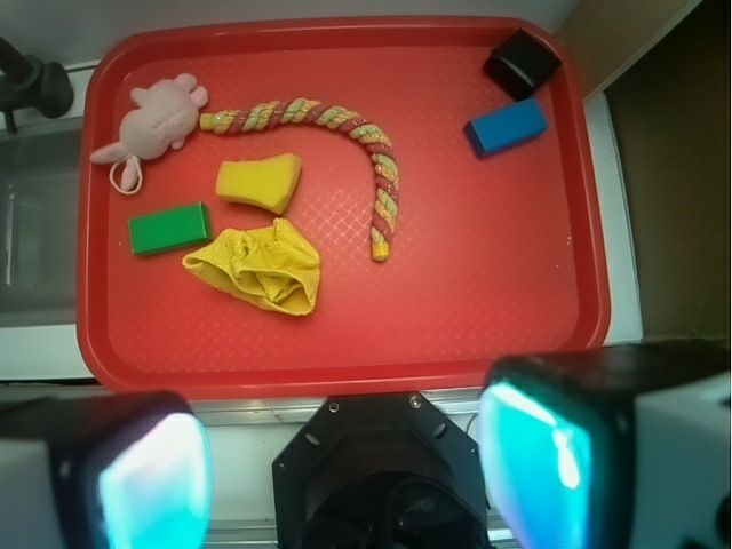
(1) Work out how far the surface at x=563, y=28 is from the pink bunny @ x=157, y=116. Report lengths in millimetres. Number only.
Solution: 342
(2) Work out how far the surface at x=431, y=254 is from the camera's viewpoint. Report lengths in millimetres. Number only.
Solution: 298
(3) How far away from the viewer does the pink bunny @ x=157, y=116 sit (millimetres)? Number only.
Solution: 270
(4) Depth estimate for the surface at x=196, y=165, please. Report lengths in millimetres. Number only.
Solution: 299
